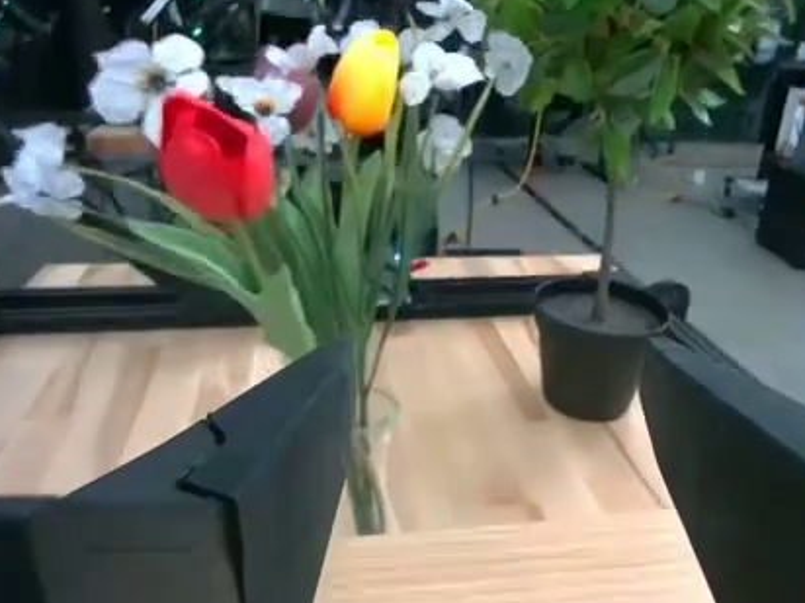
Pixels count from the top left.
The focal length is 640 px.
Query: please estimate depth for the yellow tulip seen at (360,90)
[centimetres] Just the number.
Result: 27.1
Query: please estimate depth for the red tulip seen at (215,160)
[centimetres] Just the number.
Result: 22.1
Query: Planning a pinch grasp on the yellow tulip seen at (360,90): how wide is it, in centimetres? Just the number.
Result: 2.7
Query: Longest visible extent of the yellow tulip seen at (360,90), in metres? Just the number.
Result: 0.044
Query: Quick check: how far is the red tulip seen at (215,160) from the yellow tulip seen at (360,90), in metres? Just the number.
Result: 0.077
